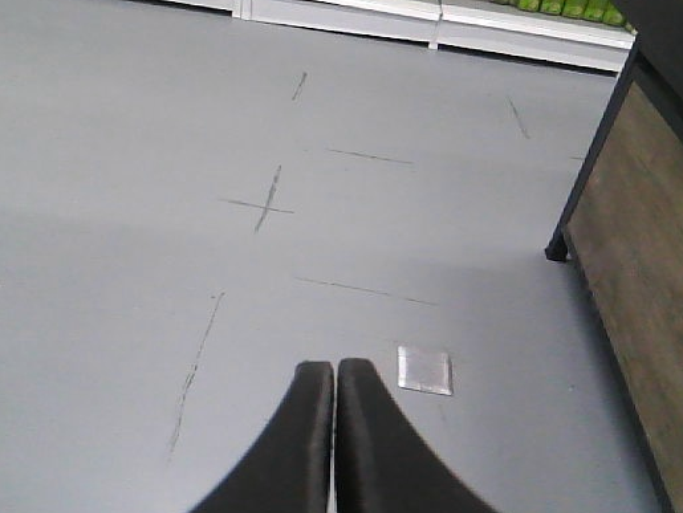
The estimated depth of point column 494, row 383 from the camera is 141 centimetres.
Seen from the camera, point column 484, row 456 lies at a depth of 126 centimetres.
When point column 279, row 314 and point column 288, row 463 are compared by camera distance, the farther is point column 279, row 314.
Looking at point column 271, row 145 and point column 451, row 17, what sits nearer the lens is point column 271, row 145.
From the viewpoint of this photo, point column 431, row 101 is 261 centimetres away.
